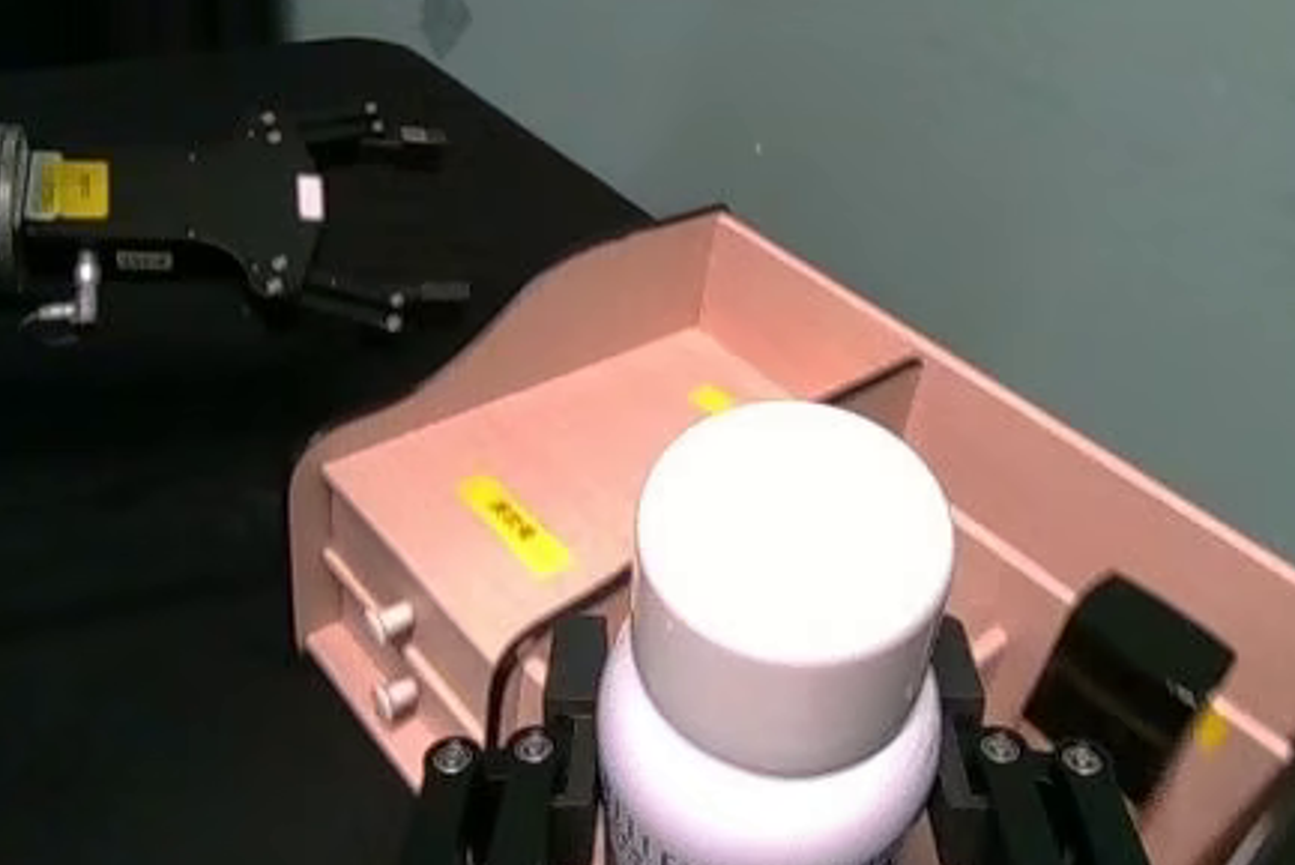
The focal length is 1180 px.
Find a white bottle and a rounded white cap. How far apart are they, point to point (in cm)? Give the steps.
White bottle: pixel (767, 695), depth: about 11.6 cm
Rounded white cap: pixel (794, 525), depth: about 12.5 cm
Offset across the image: about 1.6 cm
Depth offset = 12.5 - 11.6 = 0.9 cm
Distance = sqrt(offset across the image^2 + depth offset^2) = sqrt(1.6^2 + 0.9^2) = 1.8 cm
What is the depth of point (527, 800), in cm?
13.1
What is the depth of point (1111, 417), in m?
0.55
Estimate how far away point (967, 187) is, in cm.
58.3
